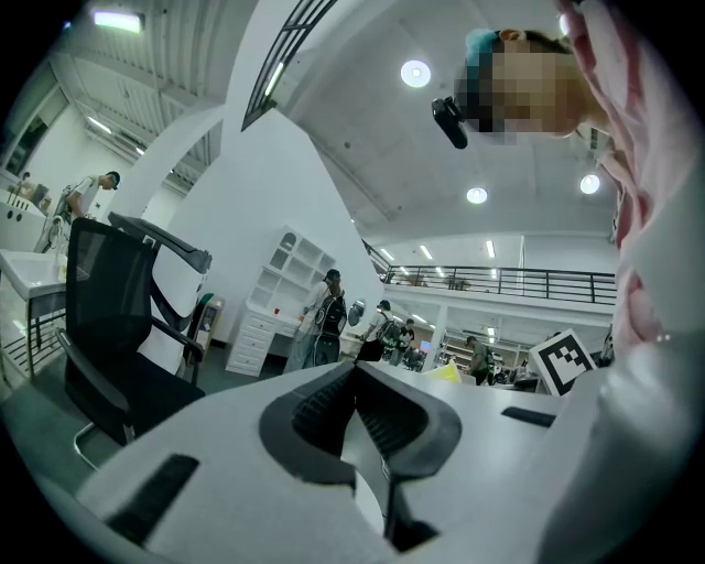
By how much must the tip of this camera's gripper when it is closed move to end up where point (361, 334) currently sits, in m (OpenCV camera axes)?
(0.215, 1.092, 3.316)

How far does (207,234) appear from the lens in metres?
1.62

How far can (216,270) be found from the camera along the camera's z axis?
172.5 centimetres

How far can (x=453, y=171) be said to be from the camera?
3958mm

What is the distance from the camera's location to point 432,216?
5842 mm

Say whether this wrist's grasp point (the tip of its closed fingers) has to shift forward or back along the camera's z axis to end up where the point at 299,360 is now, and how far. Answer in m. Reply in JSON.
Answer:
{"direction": "forward", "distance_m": 1.566}

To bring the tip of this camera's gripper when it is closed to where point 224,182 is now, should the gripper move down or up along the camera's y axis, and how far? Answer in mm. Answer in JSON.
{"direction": "up", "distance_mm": 1328}

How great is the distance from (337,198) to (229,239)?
6.216 feet

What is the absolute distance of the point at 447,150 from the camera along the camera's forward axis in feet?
11.47

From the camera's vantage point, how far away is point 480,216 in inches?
185.14

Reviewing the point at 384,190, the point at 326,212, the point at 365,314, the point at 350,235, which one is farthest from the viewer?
the point at 384,190

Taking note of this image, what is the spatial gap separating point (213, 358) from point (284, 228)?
5.968 ft

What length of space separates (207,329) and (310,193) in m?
2.33

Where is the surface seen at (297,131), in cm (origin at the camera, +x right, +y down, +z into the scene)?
(-90.2, -252.3, 217.5)

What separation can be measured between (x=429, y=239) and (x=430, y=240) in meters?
0.11

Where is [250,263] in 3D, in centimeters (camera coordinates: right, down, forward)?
(-133.0, -22.1, 199.4)

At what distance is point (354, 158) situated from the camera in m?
5.00

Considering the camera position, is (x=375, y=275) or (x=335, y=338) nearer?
(x=335, y=338)

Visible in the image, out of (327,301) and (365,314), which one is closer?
(327,301)

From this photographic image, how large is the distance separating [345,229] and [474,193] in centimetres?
339.5

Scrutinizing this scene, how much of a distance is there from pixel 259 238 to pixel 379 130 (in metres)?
4.66

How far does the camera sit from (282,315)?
7.094ft

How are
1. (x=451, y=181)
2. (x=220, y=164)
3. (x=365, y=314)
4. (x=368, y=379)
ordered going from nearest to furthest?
(x=368, y=379)
(x=220, y=164)
(x=365, y=314)
(x=451, y=181)

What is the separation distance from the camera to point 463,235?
5.24 meters

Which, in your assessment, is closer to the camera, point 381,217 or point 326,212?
point 326,212

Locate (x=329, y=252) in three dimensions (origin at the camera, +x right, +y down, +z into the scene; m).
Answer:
(-0.362, -0.469, 2.768)

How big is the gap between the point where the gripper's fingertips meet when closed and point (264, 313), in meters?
1.90
